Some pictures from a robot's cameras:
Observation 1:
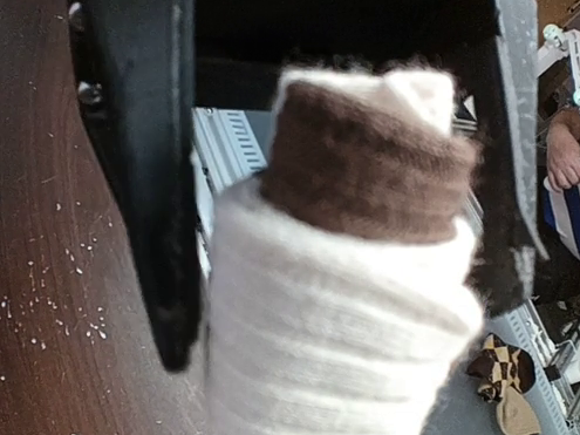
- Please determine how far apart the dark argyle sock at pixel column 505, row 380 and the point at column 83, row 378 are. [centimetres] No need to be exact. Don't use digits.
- fifty-one centimetres
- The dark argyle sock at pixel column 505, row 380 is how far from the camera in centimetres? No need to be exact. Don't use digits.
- forty-six centimetres
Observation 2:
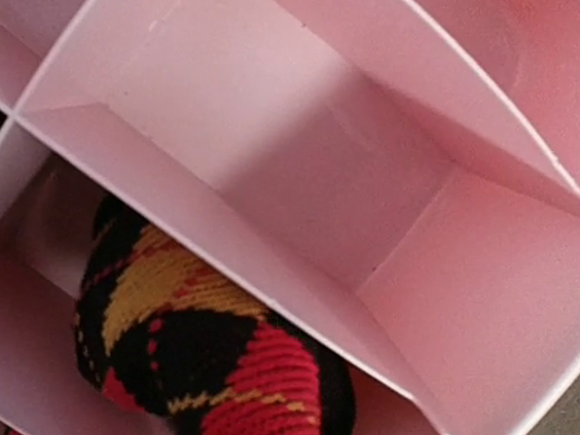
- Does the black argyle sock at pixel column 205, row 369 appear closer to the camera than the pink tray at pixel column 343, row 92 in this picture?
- yes
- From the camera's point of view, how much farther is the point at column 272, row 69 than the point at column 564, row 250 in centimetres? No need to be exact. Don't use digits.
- three centimetres
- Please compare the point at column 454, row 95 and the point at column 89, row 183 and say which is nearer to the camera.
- the point at column 454, row 95
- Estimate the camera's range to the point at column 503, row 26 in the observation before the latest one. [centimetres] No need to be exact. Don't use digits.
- seven centimetres
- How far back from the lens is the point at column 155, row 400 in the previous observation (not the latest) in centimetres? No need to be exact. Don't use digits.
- twenty-nine centimetres
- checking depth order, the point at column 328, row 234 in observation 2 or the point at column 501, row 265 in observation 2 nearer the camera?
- the point at column 501, row 265 in observation 2
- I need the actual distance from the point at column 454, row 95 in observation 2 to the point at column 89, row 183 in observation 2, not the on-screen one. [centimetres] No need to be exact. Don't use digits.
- eleven centimetres
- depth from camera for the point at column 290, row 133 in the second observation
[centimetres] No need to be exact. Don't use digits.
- fourteen centimetres
